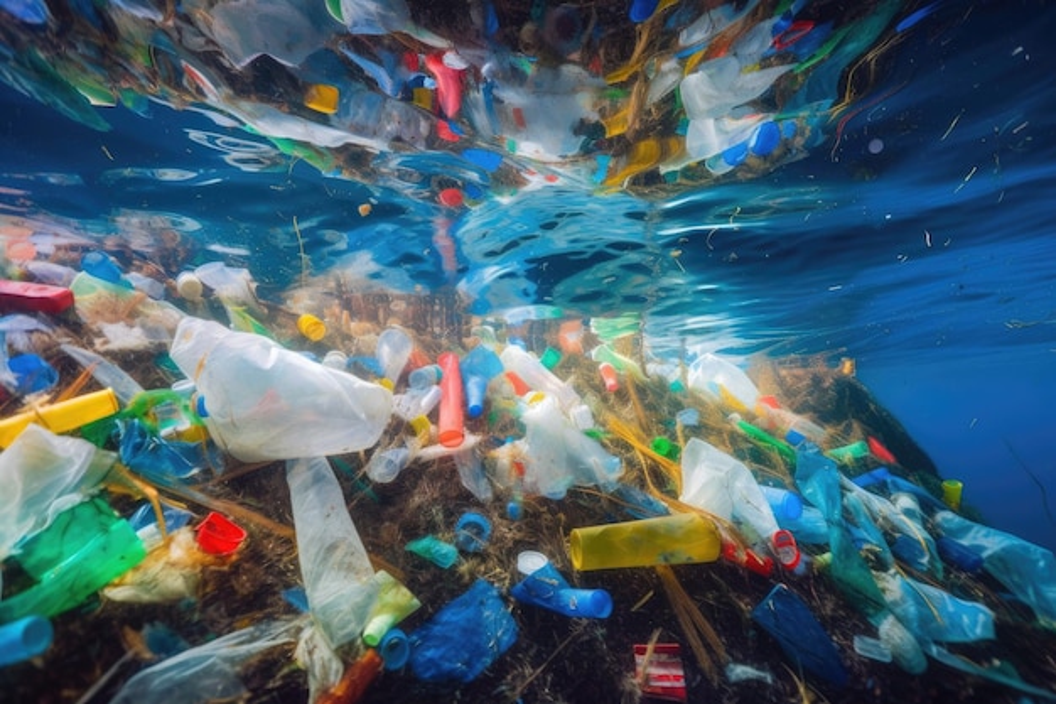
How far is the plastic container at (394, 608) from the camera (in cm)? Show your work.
Edge pixels: (363, 642), (414, 595)
Physical size ≈ 34.3 cm
Size in pixels = √((414 − 363)² + (642 − 595)²) = 69 px
Focal length ≈ 400 px
Distance = focal length × physical size ÷ size in pixels = 400 × 34.3 ÷ 69 = 198.8 cm
